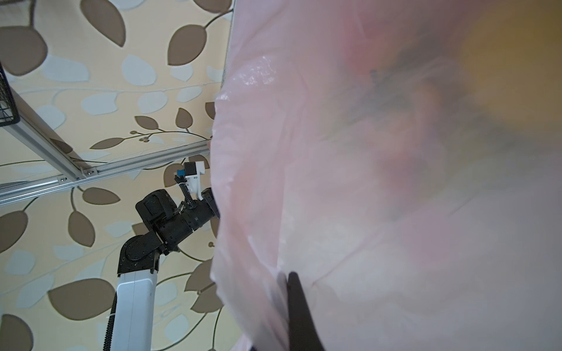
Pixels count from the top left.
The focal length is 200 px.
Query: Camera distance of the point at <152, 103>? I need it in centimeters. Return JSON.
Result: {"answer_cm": 53.2}
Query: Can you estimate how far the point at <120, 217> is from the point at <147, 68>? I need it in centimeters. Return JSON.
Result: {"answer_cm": 47.4}
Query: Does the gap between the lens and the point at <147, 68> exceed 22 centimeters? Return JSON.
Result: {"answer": true}
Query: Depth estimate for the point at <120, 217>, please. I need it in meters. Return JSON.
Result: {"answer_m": 0.644}
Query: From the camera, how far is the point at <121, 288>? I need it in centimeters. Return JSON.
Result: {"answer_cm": 35.5}
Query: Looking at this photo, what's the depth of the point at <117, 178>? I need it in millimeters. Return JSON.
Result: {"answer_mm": 680}
